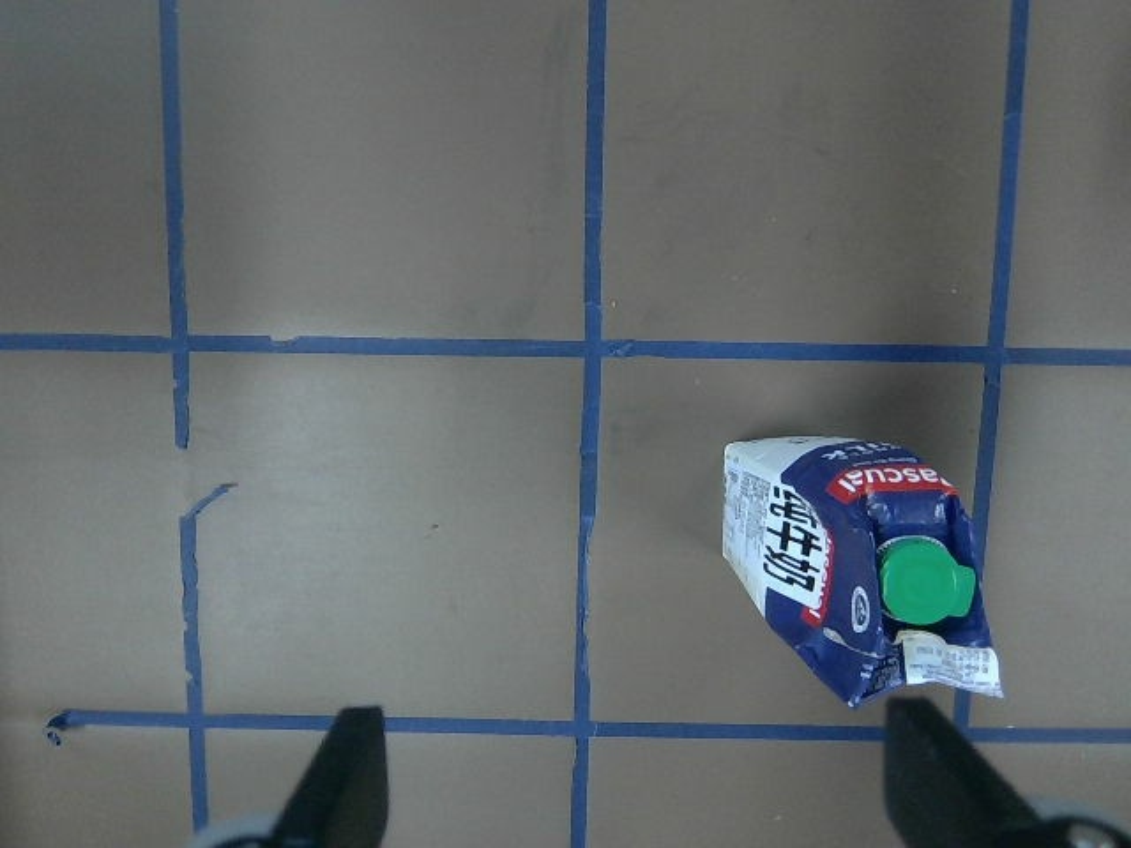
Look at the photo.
- Width of the green cap please. In mm, please. Tell me briefly.
- The green cap: about 35 mm.
